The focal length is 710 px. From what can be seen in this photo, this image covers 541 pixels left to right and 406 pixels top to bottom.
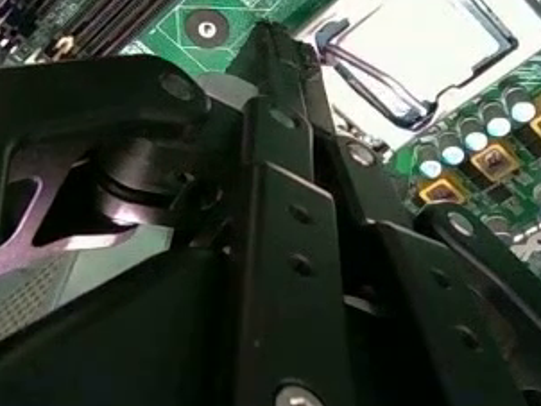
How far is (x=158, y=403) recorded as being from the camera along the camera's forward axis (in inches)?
2.75

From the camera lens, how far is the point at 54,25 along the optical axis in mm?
180

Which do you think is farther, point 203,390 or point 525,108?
point 525,108

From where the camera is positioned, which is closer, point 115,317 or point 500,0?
point 115,317

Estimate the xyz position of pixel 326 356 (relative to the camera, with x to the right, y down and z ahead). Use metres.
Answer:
(0.006, 0.016, 0.076)

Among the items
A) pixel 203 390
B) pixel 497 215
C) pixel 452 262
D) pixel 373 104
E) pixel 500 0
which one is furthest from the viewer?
pixel 497 215

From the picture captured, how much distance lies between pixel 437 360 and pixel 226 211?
3.3 cm

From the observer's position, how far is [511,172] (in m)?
0.209

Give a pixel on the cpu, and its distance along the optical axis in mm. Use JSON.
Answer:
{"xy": [436, 27], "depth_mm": 176}

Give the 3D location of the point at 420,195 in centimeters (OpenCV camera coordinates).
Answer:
(4.3, -0.3, 21.1)

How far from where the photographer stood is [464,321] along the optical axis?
0.303ft

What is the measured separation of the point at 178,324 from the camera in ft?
0.259

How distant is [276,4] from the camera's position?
0.179 meters

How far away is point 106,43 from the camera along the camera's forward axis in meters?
0.185

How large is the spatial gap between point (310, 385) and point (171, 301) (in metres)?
0.019

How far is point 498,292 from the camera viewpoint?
0.111m

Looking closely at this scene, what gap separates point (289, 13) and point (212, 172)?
3.30 inches

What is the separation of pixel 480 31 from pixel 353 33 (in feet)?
0.103
